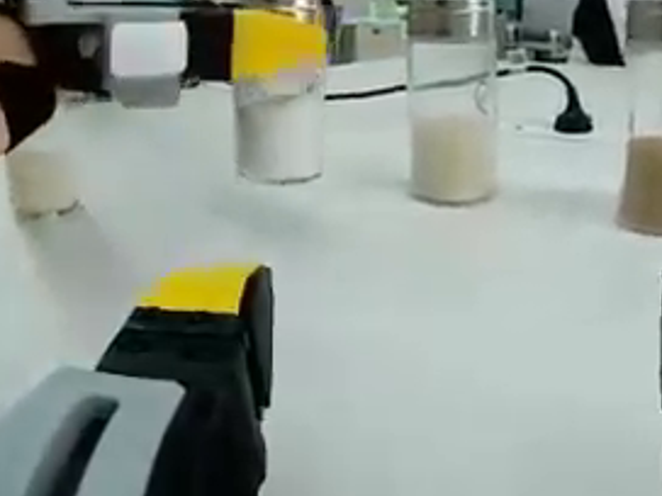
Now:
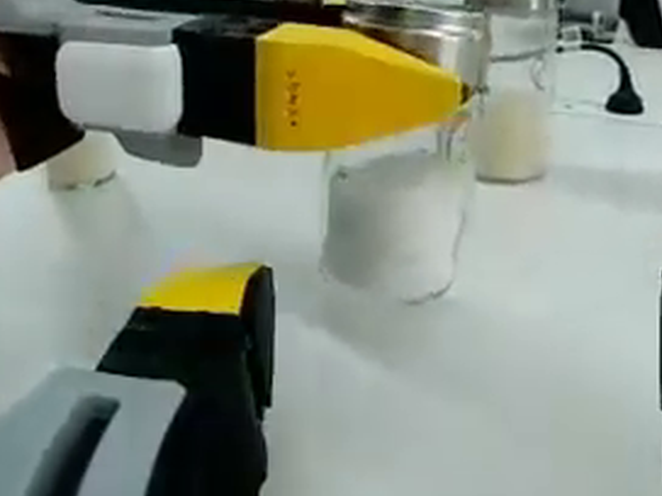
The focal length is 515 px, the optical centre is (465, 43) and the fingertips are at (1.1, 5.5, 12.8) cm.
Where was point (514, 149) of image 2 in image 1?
[462, 172]
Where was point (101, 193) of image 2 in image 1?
[65, 222]
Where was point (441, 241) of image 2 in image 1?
[399, 261]
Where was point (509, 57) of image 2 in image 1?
[453, 81]
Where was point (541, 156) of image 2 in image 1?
[488, 178]
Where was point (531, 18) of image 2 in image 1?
[472, 44]
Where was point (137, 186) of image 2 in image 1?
[102, 214]
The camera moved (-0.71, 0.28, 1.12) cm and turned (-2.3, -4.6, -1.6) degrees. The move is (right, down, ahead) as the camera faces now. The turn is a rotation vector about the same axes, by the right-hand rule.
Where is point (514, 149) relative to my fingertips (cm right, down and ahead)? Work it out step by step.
In image 1: (462, 172)
Lens distortion: too large to triangulate
Depth by eye ≈ 28.5 cm
Right of the camera ≈ 2.8 cm
Down from the camera ≈ 6.0 cm
Offset = (right, down, depth) − fingertips = (2.8, 6.0, 28.5) − (1.1, 5.5, 12.8) = (1.7, 0.5, 15.7) cm
Between the fingers? no
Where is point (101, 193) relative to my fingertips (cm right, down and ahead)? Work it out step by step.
In image 1: (65, 222)
Lens distortion: too large to triangulate
Depth by eye ≈ 22.3 cm
Right of the camera ≈ -20.1 cm
Down from the camera ≈ 8.3 cm
Offset = (right, down, depth) − fingertips = (-20.1, 8.3, 22.3) − (1.1, 5.5, 12.8) = (-21.2, 2.8, 9.5) cm
Between the fingers? no
